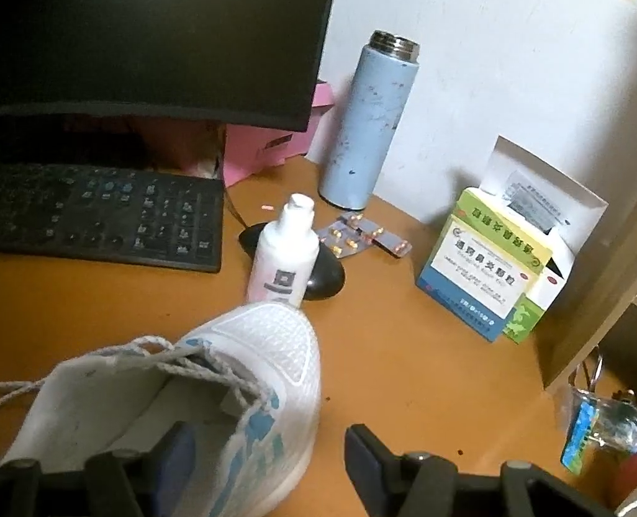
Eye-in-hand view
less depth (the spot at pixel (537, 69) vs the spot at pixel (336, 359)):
the spot at pixel (336, 359)
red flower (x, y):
no red flower in this image
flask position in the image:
(367, 124)
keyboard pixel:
(35, 214)
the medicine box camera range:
420 millimetres
